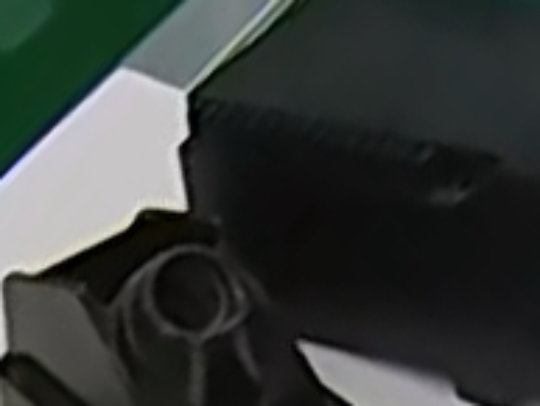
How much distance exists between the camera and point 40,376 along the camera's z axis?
1.802 ft

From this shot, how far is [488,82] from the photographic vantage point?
55.6cm

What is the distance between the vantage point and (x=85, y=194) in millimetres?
709

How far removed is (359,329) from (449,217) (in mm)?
59

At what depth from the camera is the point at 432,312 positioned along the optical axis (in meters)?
0.546

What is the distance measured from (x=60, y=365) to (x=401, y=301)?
10.6cm

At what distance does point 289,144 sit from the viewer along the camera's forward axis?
550mm

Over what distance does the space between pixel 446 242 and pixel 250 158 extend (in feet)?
0.232

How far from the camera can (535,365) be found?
537mm

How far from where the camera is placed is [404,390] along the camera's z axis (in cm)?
56.4

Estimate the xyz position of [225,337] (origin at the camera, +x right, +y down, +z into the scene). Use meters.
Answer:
(-0.013, 0.038, 0.507)

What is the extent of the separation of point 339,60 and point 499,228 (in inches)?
3.35

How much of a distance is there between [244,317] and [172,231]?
2.14 inches

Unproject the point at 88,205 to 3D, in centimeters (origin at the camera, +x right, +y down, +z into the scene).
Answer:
(-7.2, 0.1, 70.9)

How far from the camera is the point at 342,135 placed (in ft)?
1.771

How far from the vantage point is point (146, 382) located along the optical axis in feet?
1.624

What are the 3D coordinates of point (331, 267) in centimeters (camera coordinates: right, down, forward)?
(1.9, 2.0, 56.0)
